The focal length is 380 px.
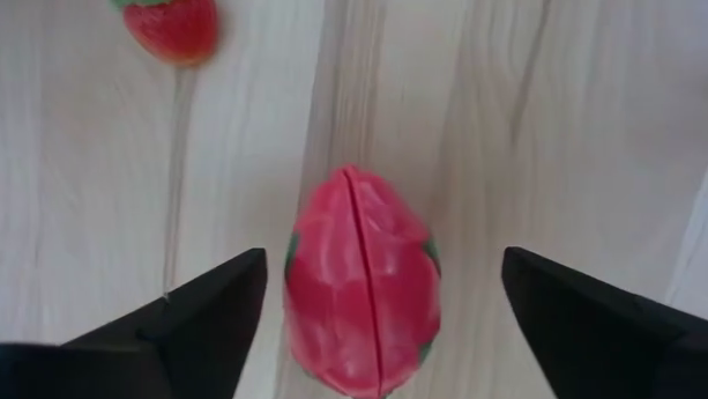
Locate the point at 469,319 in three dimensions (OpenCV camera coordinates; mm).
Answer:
(44, 45, 141)

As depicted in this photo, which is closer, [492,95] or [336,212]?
[336,212]

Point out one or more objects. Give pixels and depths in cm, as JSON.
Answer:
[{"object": "red oval toy fruit", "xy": [363, 285], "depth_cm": 8.7}]

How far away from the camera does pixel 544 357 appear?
0.087 metres

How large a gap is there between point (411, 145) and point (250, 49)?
6.4cm

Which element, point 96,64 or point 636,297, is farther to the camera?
point 96,64

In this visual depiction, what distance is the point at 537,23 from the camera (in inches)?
4.84

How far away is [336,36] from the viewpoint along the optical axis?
12.5 centimetres

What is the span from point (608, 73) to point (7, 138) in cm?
21.1

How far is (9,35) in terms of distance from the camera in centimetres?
12.7

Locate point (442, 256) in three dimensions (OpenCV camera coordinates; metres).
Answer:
(0.033, 0.021, 0.137)

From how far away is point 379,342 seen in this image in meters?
0.087

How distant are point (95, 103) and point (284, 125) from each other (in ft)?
0.220

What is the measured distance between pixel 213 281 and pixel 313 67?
0.259 ft

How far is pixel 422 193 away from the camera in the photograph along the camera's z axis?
5.24 inches

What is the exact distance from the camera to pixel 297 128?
0.130 metres

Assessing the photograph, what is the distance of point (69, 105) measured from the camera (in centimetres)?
13.0
